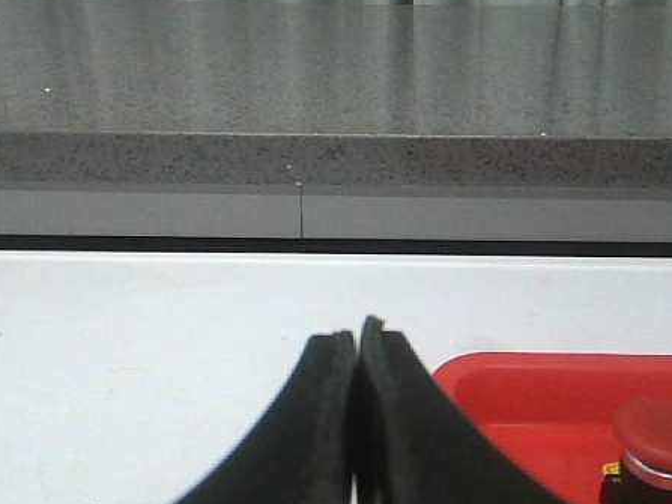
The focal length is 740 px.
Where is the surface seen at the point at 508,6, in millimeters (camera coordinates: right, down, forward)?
(246, -349, 1029)

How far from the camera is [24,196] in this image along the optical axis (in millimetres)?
567

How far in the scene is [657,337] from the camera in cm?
46.6

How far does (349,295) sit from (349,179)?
0.088m

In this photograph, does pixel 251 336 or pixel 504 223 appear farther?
pixel 504 223

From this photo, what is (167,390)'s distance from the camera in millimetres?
424

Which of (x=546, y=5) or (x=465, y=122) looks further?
(x=546, y=5)

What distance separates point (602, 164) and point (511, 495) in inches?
19.43

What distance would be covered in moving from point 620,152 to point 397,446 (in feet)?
1.600

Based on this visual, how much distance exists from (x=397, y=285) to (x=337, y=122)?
0.432 feet

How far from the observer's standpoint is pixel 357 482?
10.9 centimetres

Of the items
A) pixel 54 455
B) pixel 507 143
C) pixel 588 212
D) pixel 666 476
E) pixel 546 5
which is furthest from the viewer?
pixel 546 5

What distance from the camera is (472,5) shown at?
1.047 metres

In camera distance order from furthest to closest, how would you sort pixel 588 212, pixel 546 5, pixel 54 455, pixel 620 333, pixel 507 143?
pixel 546 5 → pixel 588 212 → pixel 507 143 → pixel 620 333 → pixel 54 455

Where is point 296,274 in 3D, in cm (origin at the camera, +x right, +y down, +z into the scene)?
(-2.9, 1.6, 54.5)

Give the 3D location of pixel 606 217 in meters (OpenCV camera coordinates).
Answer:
(0.206, -0.026, 0.557)

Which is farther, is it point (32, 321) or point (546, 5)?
point (546, 5)

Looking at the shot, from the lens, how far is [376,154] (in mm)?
532

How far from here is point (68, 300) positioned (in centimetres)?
51.3

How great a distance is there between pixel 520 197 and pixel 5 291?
0.377 metres

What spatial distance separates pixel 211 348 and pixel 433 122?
9.33 inches

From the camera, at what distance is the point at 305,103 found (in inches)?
23.63

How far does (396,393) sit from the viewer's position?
9.7cm
